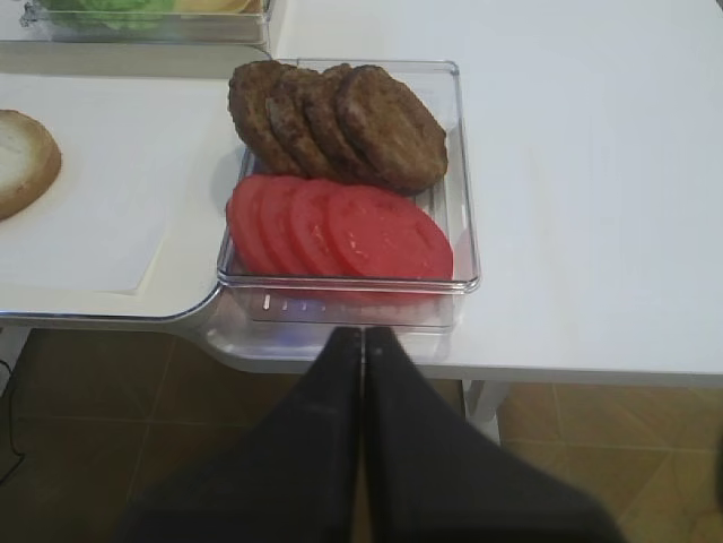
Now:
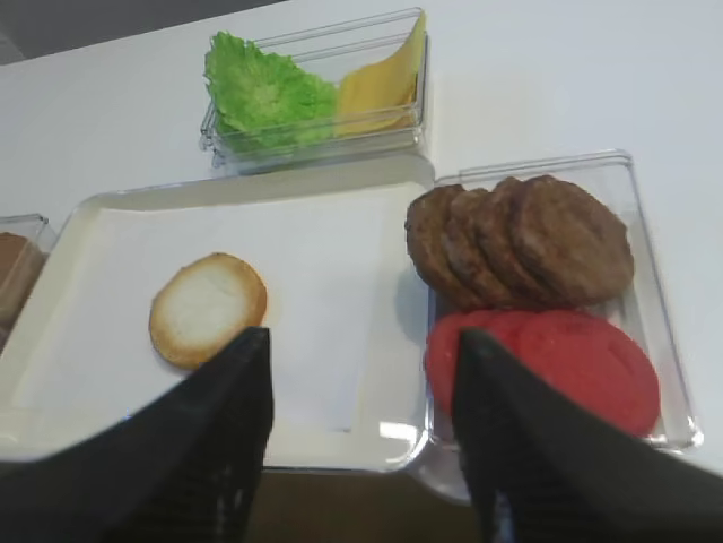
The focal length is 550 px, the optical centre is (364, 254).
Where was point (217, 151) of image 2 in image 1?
[28, 6]
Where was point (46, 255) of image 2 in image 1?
out of view
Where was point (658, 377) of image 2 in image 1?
[453, 254]
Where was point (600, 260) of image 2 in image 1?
[417, 150]
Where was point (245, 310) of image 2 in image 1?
[30, 168]
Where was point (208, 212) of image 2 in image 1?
[8, 79]
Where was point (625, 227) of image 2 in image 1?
[444, 134]
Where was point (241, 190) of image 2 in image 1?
[53, 59]
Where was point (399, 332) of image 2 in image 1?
[211, 208]
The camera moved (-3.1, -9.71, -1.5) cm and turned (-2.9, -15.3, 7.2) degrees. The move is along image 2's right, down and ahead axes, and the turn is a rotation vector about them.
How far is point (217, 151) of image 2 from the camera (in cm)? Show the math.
Same point in image 1: (28, 6)
Lens distortion: small
Corrected for the turn = (28, 6) rotated by (2.9, 15.3, -7.2) degrees = (174, 35)
Shift in y = 35 - 151 = -116 px
Pixels from centre = 35 - 254 = -219 px
Depth = (focal length · move down - pixels from centre · move ahead) / shift = (550 · (-9.71) - (-219) · (-1.5)) / (-116) = (-5340.5 - 328.5) / (-116) = -5669 / (-116) = 48.9 cm
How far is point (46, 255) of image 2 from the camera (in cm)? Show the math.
Same point in image 1: out of view, so can't triangulate
Depth by eye ≈ 52.4 cm
